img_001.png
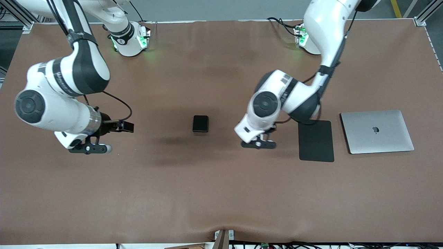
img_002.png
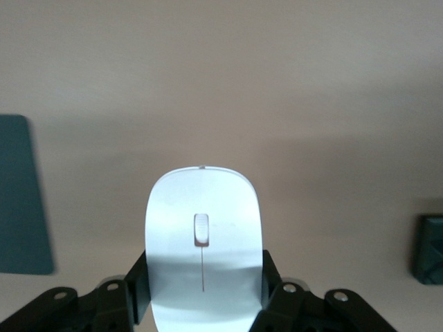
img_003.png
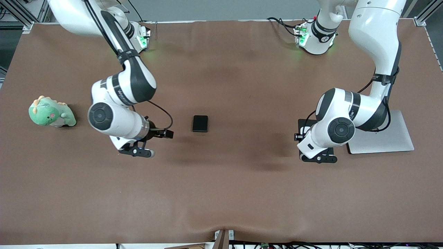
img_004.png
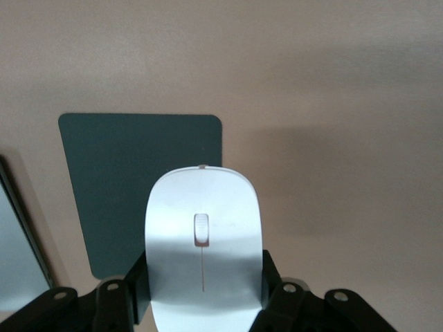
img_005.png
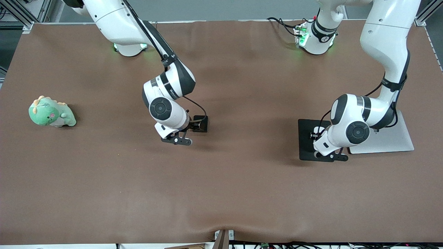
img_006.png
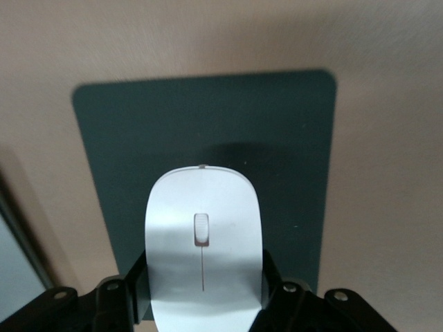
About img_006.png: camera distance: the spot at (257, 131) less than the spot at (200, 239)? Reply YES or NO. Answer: NO
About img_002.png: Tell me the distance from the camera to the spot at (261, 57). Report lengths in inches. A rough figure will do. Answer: 11
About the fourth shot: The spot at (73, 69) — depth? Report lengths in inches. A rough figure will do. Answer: 10
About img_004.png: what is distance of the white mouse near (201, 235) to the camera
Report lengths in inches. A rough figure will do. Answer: 5
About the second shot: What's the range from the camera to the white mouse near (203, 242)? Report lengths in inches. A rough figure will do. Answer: 5
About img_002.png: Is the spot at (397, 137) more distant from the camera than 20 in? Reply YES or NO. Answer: NO
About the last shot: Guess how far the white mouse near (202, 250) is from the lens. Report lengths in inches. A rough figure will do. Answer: 5
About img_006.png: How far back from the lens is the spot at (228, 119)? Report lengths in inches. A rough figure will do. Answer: 7
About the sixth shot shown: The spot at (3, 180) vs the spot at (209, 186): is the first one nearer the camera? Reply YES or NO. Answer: NO
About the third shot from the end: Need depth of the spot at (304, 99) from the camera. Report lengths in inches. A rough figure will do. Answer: 9
